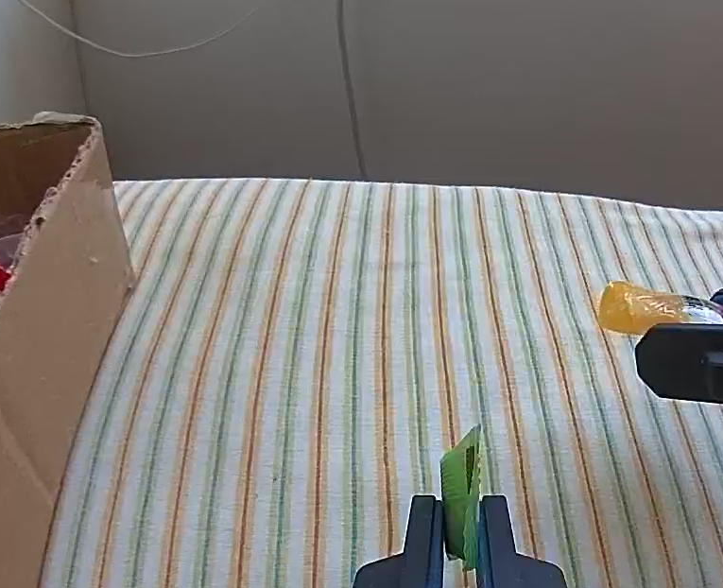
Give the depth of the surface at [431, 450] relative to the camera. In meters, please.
0.157 meters
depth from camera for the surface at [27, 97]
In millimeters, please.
471 millimeters
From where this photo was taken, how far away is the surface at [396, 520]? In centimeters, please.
14.1 centimeters
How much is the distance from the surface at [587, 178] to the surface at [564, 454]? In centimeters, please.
53.5 centimeters
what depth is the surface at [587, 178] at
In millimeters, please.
620 millimeters
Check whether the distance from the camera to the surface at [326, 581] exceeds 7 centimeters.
yes
